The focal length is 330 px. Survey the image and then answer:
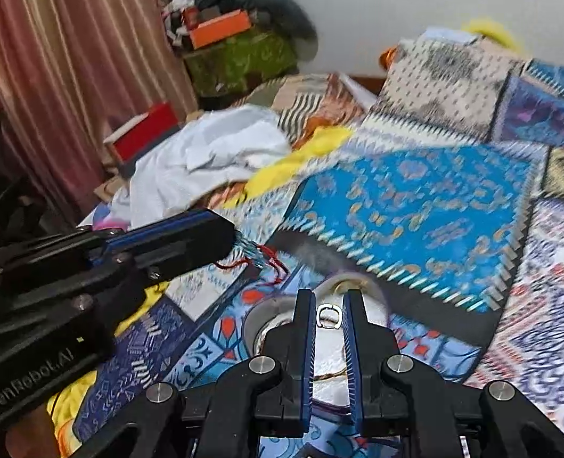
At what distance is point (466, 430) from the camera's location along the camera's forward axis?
0.192 feet

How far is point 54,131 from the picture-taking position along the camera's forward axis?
4.193ft

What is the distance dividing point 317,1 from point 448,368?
170.9 cm

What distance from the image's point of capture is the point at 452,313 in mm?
212

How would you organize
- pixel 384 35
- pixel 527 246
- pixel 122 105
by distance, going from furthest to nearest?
pixel 122 105 → pixel 384 35 → pixel 527 246

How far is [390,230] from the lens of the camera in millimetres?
286

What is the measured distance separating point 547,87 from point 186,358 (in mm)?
709

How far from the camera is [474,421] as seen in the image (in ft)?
0.189

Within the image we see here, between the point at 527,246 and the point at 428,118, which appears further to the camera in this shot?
the point at 428,118

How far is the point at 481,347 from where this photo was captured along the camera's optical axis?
7.22 inches

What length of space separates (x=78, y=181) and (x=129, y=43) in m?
0.765

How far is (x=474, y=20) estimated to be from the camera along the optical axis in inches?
38.43

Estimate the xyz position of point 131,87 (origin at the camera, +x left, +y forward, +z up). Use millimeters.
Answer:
(835, 1536, 748)

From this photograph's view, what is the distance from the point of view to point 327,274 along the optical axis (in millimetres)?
267

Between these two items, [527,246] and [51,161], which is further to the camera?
[51,161]

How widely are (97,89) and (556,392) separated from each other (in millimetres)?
1908

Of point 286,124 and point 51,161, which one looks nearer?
point 286,124

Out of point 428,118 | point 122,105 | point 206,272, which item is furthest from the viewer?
point 122,105

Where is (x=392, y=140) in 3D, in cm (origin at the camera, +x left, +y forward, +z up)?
(-18.2, 51.4, 14.9)

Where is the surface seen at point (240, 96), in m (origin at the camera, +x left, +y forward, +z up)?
(0.210, 1.493, 0.636)

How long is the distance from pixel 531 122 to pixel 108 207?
1034mm

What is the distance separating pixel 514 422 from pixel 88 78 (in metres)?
1.870

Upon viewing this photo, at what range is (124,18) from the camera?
134.7 cm
